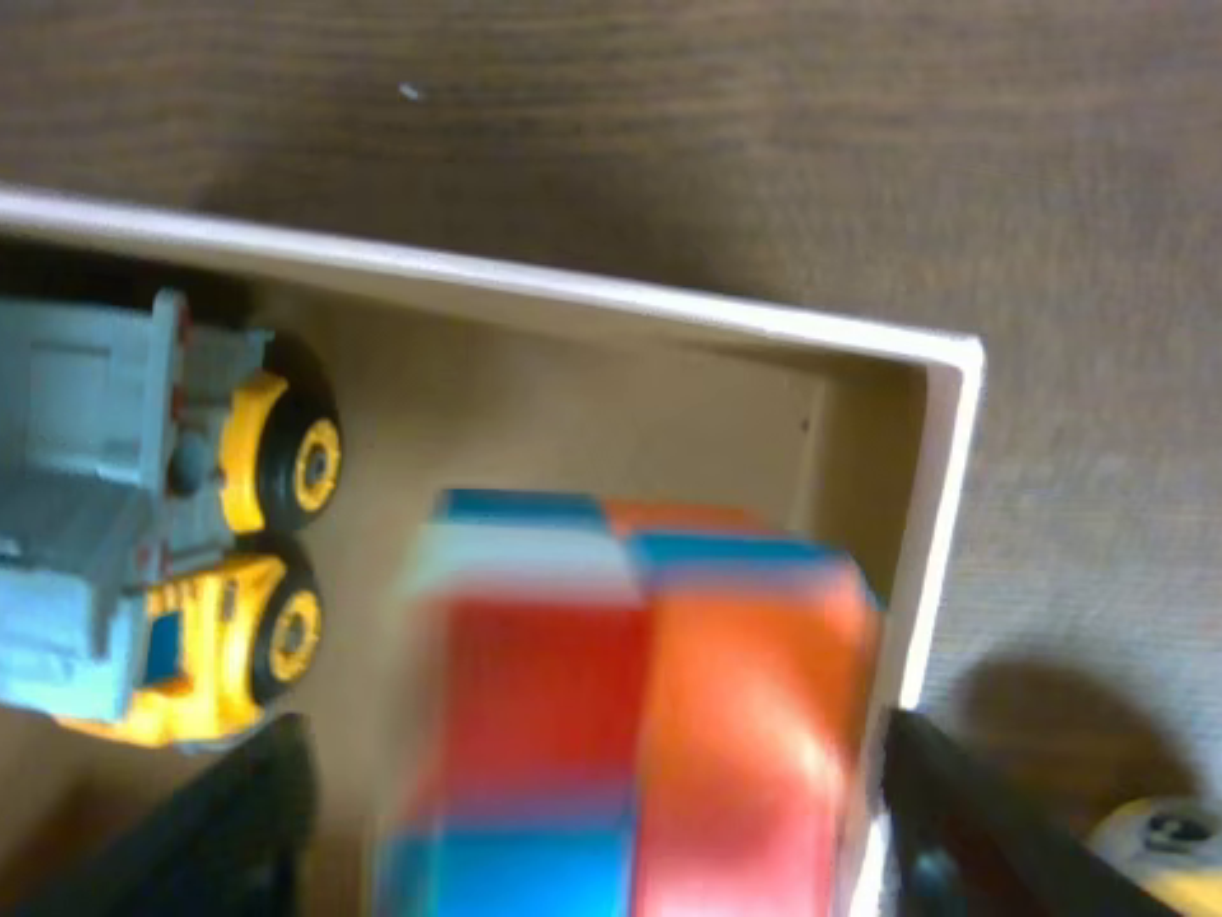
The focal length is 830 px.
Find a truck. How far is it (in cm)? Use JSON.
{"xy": [90, 559], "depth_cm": 15.2}
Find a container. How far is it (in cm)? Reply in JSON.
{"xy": [525, 378], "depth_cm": 21.0}
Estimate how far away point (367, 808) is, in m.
0.221
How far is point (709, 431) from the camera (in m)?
0.205
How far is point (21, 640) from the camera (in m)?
0.150
